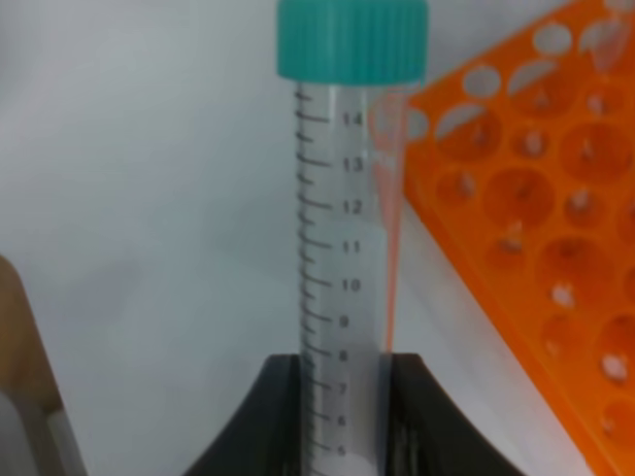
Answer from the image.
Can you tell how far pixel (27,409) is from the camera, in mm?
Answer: Around 623 millimeters
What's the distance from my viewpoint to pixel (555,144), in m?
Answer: Around 0.261 meters
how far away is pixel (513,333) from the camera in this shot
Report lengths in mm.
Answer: Around 259 millimeters
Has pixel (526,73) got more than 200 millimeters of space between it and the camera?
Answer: Yep
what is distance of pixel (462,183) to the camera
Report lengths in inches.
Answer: Around 10.6 inches
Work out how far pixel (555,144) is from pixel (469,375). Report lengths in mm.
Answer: Around 110 millimeters
